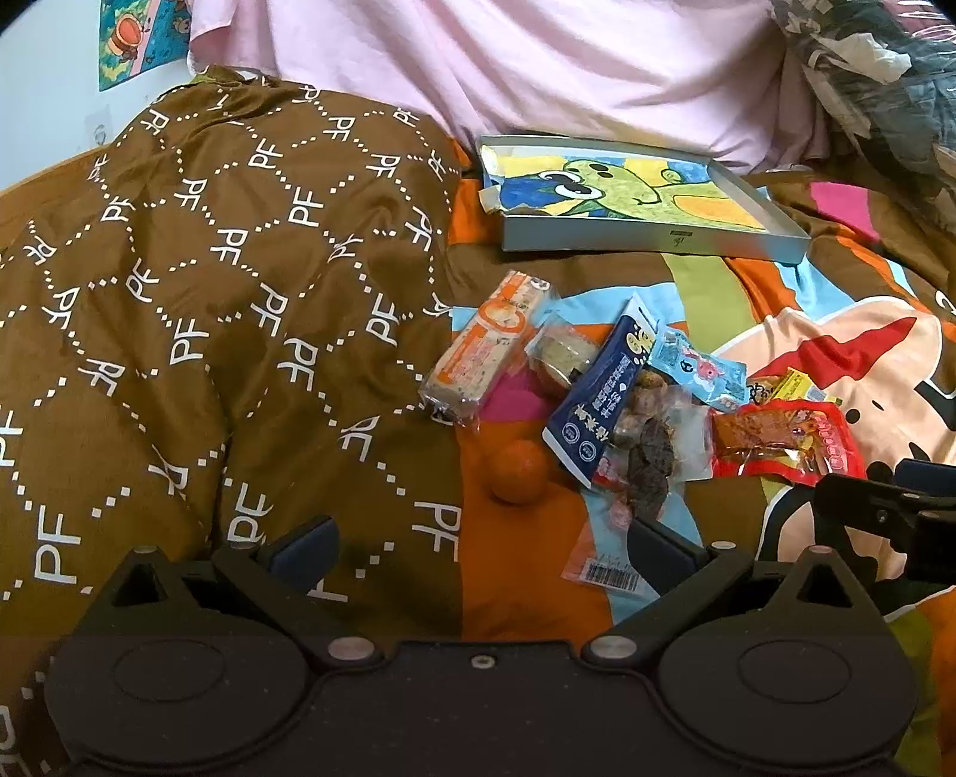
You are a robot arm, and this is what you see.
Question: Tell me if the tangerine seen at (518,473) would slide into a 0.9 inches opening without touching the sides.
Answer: No.

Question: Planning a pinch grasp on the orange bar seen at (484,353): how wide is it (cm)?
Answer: 3.6 centimetres.

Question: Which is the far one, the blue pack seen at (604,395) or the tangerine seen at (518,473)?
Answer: The blue pack.

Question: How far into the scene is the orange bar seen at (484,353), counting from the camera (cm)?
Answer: 27.9 centimetres.

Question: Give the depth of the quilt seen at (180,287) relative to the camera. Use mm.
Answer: 246 millimetres.

